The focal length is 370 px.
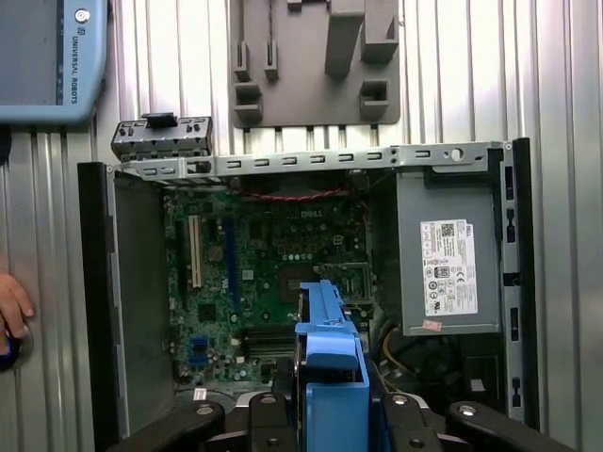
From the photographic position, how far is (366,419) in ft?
0.40

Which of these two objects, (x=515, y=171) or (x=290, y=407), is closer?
(x=290, y=407)

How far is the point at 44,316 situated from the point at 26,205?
0.480 feet

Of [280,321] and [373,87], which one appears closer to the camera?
[373,87]

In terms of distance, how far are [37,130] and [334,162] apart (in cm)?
41.6

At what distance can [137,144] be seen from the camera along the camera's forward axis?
33.6 cm

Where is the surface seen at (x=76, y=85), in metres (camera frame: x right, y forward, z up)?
(-0.263, 0.436, 0.174)

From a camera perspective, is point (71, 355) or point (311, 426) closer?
point (311, 426)

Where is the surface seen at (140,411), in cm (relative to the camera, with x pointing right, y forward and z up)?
(-14.9, 34.8, -16.8)

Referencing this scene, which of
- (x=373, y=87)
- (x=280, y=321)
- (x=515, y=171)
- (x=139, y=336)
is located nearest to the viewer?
(x=515, y=171)

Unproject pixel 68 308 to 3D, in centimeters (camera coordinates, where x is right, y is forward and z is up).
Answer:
(-30.0, 48.0, -9.8)

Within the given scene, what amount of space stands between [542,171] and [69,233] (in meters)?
0.60

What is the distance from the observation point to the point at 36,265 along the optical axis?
1.575 feet

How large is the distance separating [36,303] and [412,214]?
48.2cm

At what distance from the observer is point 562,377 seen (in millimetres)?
450

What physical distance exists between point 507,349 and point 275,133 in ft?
1.10

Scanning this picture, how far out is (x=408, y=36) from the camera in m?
0.46

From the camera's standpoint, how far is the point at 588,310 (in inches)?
17.66

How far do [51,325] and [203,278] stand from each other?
0.22 metres

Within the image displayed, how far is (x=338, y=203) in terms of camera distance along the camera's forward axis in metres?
0.44

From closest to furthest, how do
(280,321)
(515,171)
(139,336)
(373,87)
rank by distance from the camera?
(515,171) < (139,336) < (373,87) < (280,321)

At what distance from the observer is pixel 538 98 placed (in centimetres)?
45.1

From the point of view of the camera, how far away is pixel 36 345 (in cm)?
48.2
